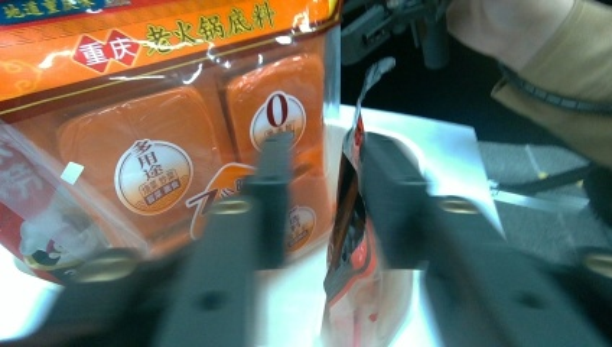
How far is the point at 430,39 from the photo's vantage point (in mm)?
297

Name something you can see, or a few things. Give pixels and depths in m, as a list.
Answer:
- orange pouch (173, 136): 0.142 m

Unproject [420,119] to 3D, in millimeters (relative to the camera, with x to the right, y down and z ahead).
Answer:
(148, -70, 404)

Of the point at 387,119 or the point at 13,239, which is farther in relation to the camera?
the point at 387,119

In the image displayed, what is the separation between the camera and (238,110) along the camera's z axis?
157 mm

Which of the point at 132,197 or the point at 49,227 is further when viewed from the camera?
the point at 49,227

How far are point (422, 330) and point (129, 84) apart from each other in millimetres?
228

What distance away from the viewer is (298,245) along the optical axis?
0.23 meters

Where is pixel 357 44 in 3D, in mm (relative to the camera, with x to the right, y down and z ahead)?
(36, -92, 222)

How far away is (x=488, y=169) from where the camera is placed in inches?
54.22

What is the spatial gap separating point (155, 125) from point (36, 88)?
4.0cm

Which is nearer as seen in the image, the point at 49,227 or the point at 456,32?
the point at 49,227

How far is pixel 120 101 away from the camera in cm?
12.4

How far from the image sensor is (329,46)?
17.8 centimetres

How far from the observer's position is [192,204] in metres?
0.16

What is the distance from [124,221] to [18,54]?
0.246 feet

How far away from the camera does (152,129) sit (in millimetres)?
135

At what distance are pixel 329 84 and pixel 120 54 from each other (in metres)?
0.11
